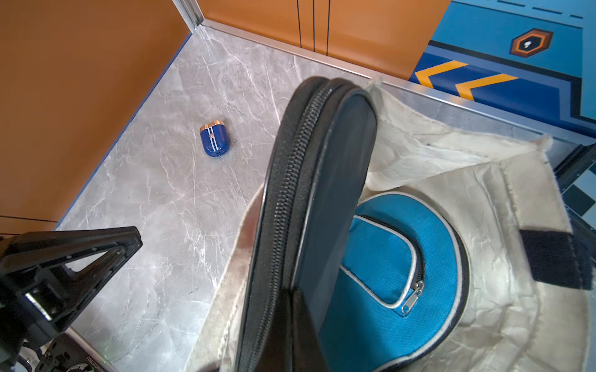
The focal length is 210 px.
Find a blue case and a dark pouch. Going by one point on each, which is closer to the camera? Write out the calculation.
Blue case: at (214, 133), depth ≈ 44.8 cm
Dark pouch: at (288, 291), depth ≈ 9.0 cm
Compare the depths: 9.0 < 44.8
Closer to the camera: dark pouch
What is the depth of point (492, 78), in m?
0.402
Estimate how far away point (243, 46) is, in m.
0.550
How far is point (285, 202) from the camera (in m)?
0.095
